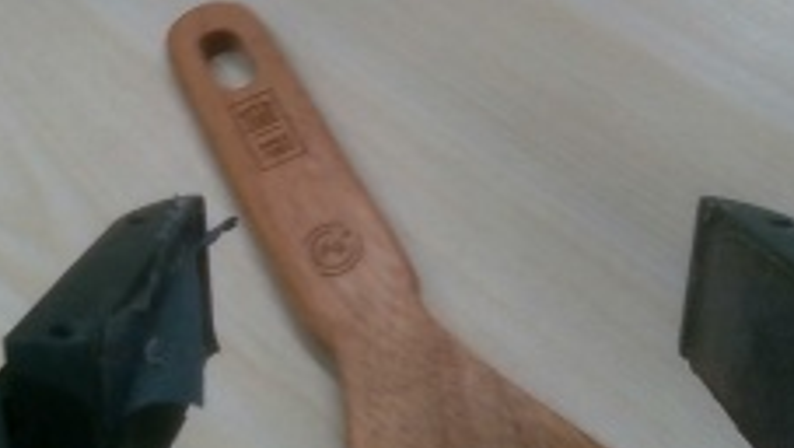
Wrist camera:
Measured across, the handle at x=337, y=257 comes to 23 mm.
